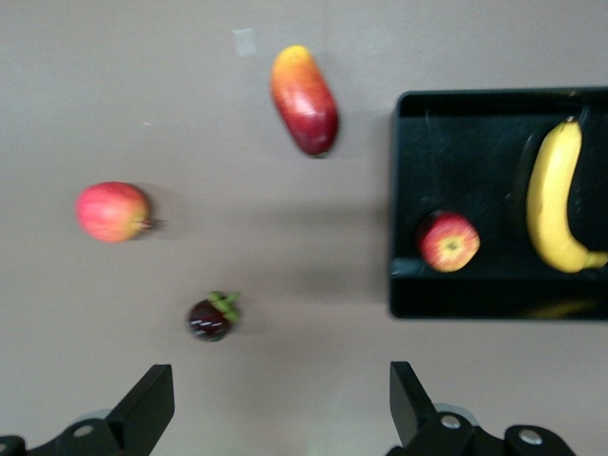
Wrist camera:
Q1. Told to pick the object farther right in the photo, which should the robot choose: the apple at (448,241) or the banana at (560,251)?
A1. the banana

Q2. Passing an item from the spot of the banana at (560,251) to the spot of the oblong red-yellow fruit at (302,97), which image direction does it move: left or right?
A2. left

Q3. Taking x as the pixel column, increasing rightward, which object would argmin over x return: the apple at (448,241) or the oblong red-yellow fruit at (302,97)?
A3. the oblong red-yellow fruit

